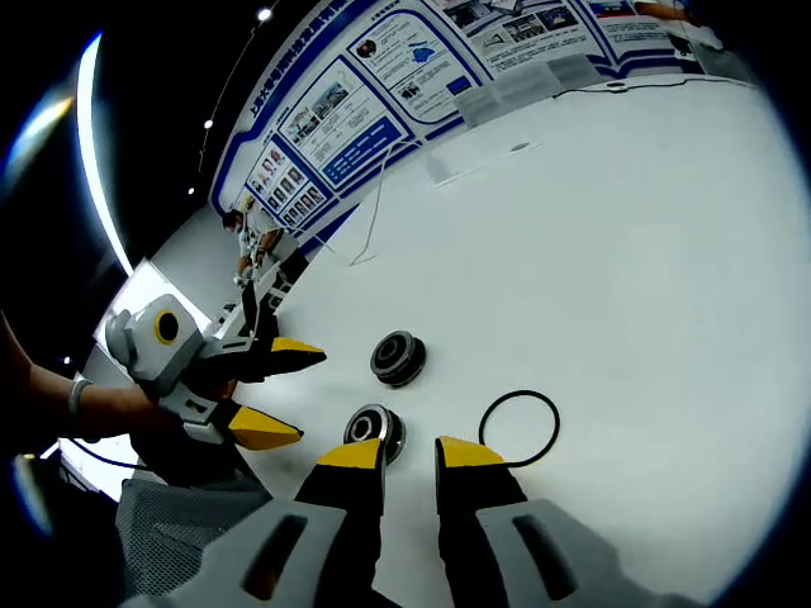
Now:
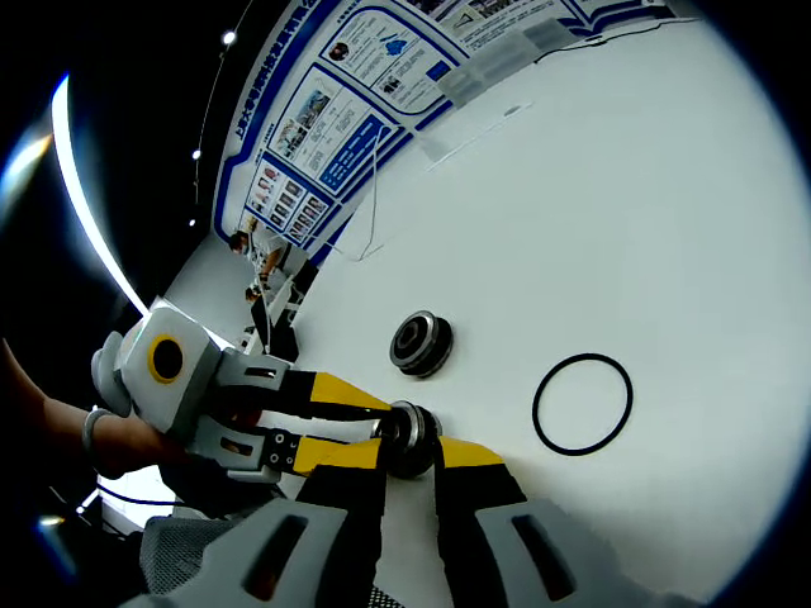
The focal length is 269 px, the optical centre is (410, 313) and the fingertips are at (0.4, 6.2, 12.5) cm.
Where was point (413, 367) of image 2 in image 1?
[389, 377]
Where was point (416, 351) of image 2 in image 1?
[393, 364]
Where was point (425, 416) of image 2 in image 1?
[393, 419]
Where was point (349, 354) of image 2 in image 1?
[330, 352]
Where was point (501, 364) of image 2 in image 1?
[461, 385]
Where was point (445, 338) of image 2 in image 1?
[419, 357]
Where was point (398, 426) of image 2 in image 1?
[370, 425]
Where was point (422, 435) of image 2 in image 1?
[389, 435]
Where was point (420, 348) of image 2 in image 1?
[397, 363]
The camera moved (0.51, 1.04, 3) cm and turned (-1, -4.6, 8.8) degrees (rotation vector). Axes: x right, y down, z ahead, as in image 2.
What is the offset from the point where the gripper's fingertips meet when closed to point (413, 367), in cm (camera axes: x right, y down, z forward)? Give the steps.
Same point in image 1: (389, 377)
Lens distortion: small
Without the rotation = (389, 377) rotated by (1, 4.6, -8.8) degrees = (420, 373)
Parallax in x = 420 - 413 = 7 px, too small to triangulate
Depth ≈ 16.1 cm
Right of the camera = (x - centre x) * depth / focal length = (413 - 410) * 16.1 / 269 = 0.2 cm
Down from the camera = (y - centre y) * depth / focal length = (367 - 313) * 16.1 / 269 = 3.2 cm
From the fingertips = (right, down, depth) - fingertips = (0.2, 3.2, 16.1) - (0.4, 6.2, 12.5) = (-0.2, -3.0, 3.6) cm
Would the fingertips close on that exact spot? no
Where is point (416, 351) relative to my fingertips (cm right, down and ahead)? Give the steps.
Same point in image 1: (393, 364)
Lens distortion: small
Without the rotation = (393, 364) rotated by (1, 4.6, -8.8) degrees = (422, 359)
Parallax in y = 359 - 351 = 8 px, too small to triangulate
Depth ≈ 15.9 cm
Right of the camera = (x - centre x) * depth / focal length = (416 - 410) * 15.9 / 269 = 0.4 cm
Down from the camera = (y - centre y) * depth / focal length = (351 - 313) * 15.9 / 269 = 2.2 cm
From the fingertips = (right, down, depth) - fingertips = (0.4, 2.2, 15.9) - (0.4, 6.2, 12.5) = (0.0, -4.0, 3.4) cm
Would the fingertips close on that exact spot? no
